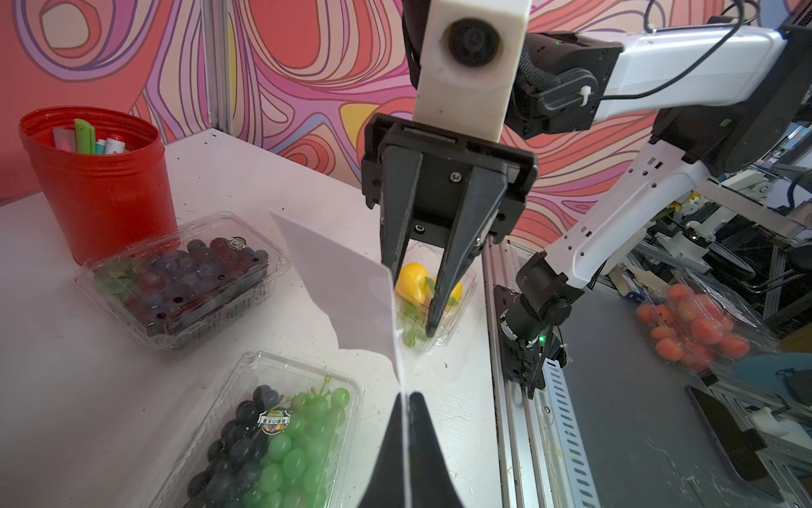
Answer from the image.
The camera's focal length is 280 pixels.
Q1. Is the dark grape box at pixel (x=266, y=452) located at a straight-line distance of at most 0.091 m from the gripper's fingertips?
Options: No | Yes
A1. No

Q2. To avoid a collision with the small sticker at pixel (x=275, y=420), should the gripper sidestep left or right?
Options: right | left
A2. right

